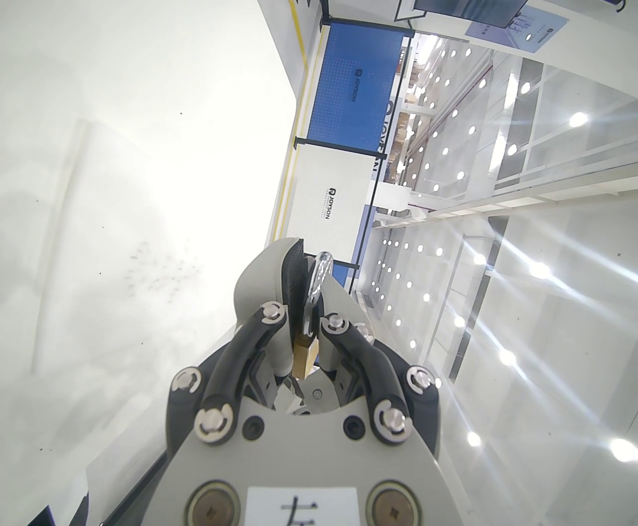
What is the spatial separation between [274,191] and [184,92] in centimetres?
39.6

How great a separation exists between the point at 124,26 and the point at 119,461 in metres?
2.02

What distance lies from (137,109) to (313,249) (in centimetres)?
307.0

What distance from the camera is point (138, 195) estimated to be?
0.22 meters

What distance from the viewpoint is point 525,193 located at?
5.74m

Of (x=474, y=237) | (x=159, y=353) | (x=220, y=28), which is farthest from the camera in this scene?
(x=474, y=237)

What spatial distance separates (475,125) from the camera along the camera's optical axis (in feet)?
22.45

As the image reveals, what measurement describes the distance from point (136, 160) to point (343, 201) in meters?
3.00

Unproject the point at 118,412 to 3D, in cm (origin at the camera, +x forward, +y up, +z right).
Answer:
(27.4, -18.1, -23.5)

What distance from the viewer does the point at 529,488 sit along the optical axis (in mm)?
4937

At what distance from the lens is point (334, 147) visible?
2.96 metres

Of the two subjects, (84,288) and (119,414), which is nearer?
(84,288)

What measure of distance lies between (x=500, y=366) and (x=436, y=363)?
2.07 metres

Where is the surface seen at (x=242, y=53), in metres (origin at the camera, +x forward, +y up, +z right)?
(0.312, 0.289, -0.094)

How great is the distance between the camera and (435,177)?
8.37 metres

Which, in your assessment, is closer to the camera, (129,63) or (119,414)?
(129,63)

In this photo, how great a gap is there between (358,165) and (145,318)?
10.099 ft

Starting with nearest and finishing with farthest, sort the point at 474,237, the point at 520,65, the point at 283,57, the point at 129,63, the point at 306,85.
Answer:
the point at 129,63 → the point at 283,57 → the point at 306,85 → the point at 520,65 → the point at 474,237

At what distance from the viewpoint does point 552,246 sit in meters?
5.53

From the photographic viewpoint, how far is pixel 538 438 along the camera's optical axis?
5208 millimetres

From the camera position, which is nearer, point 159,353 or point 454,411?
point 159,353

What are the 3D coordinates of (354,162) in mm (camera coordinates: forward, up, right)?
(2956, 1268, 541)

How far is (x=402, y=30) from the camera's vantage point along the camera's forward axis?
257.6 centimetres
